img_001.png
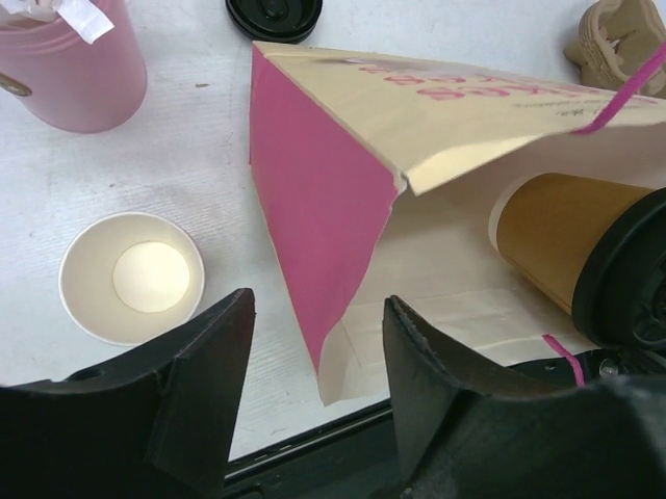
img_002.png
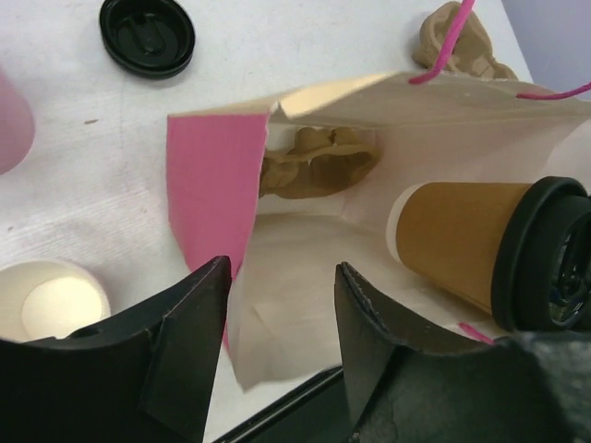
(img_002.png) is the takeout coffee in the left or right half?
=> Right
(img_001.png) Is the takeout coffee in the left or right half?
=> Right
